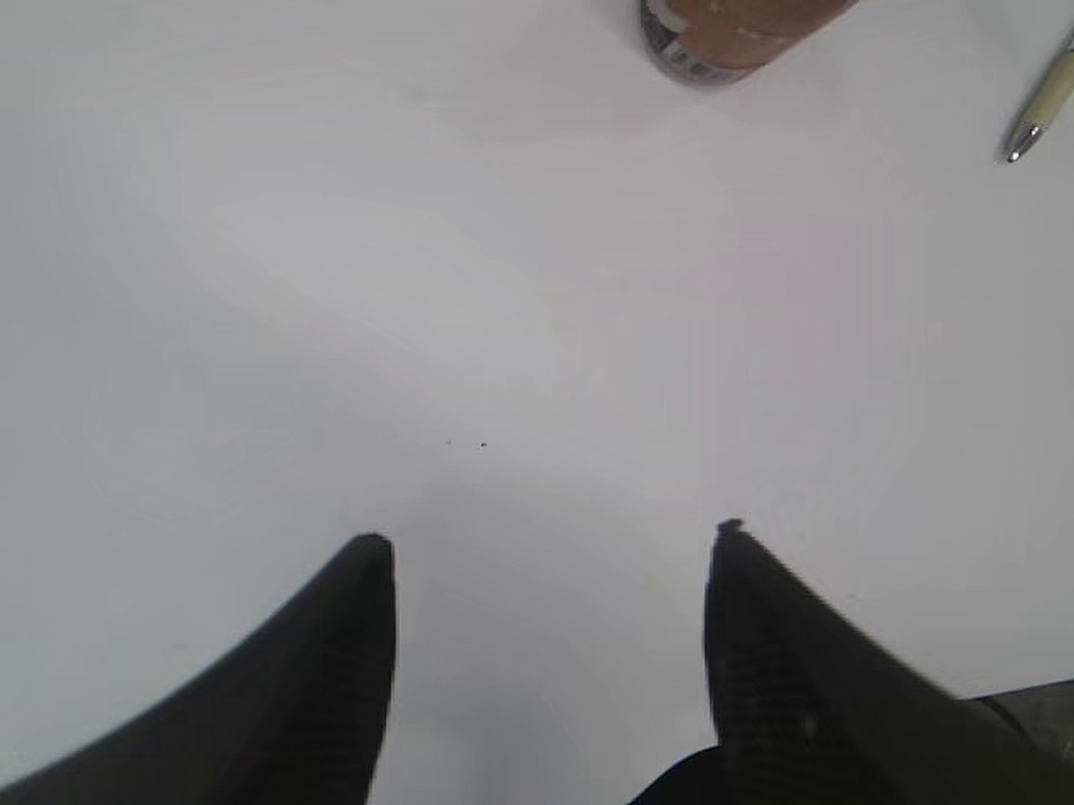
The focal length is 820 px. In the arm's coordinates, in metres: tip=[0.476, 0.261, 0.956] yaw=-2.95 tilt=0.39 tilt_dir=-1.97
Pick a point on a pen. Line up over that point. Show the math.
Pen: at (1058, 88)
Spot straight below the gripper: (434, 438)
Gap right in the image ≈ 0.256 m
Gap up in the image ≈ 0.141 m
Image right, in the arm's axes = (cos(yaw), sin(yaw)) = (cos(-2.95), sin(-2.95)) = (-0.982, -0.190)
Image up, in the arm's axes = (-sin(yaw), cos(yaw)) = (0.190, -0.982)
Move = gap right * image right + gap up * image up = 0.256 * (-0.982, -0.190) + 0.141 * (0.190, -0.982) = (-0.225, -0.187) m
Goal = tip + move = (0.476, 0.261) + (-0.225, -0.187) = (0.251, 0.074) m
Length of the move = sqrt((-0.225)^2 + (-0.187)^2) = 0.293 m
Lined up before moving (within 0.02 m)? 0.293 >= 0.02, so no
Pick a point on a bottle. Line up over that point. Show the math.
Bottle: at (707, 41)
Spot straight below the gripper: (434, 438)
Gap right in the image ≈ 0.086 m
Gap up in the image ≈ 0.134 m
Image right, in the arm's axes = (cos(yaw), sin(yaw)) = (cos(-2.95), sin(-2.95)) = (-0.982, -0.190)
Image up, in the arm's axes = (-sin(yaw), cos(yaw)) = (0.190, -0.982)
Move = gap right * image right + gap up * image up = 0.086 * (-0.982, -0.190) + 0.134 * (0.190, -0.982) = (-0.059, -0.148) m
Goal = tip + move = (0.476, 0.261) + (-0.059, -0.148) = (0.417, 0.113) m
Length of the move = sqrt((-0.059)^2 + (-0.148)^2) = 0.159 m
Lined up before moving (within 0.02 m)? 0.159 >= 0.02, so no
